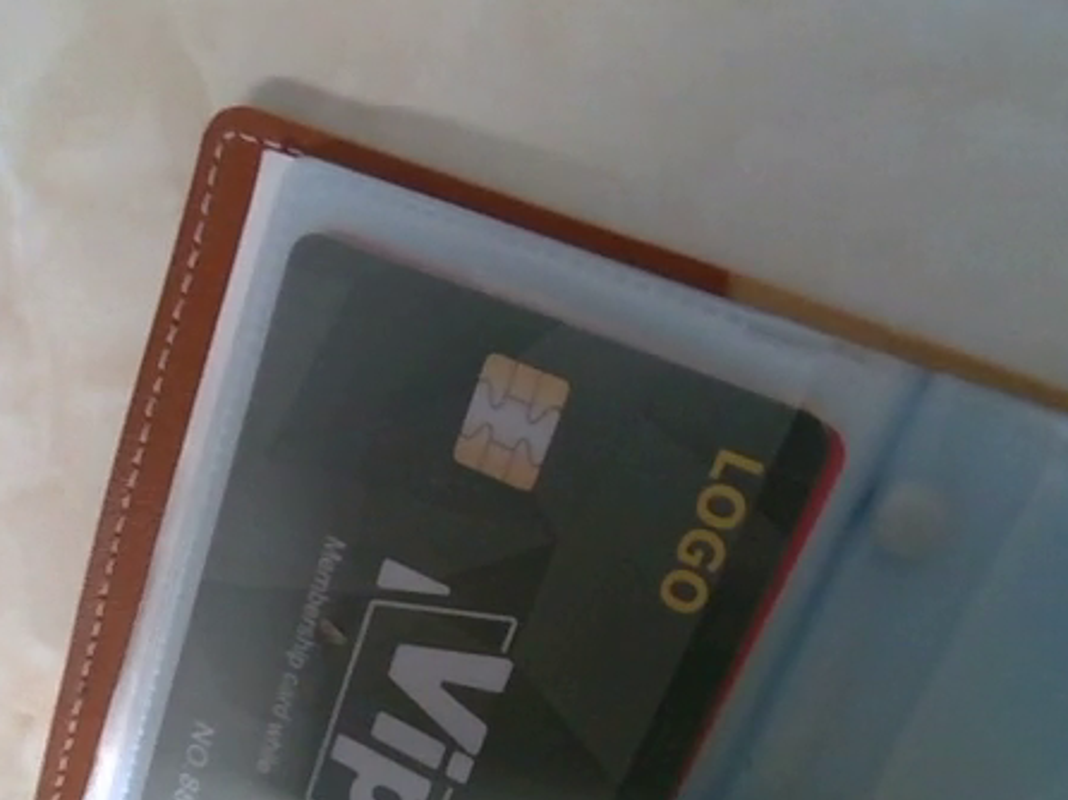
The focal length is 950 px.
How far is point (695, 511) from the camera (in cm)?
8.3
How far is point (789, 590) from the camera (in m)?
0.081
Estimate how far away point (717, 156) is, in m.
0.087
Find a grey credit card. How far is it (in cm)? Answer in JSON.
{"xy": [506, 542], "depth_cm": 9.0}
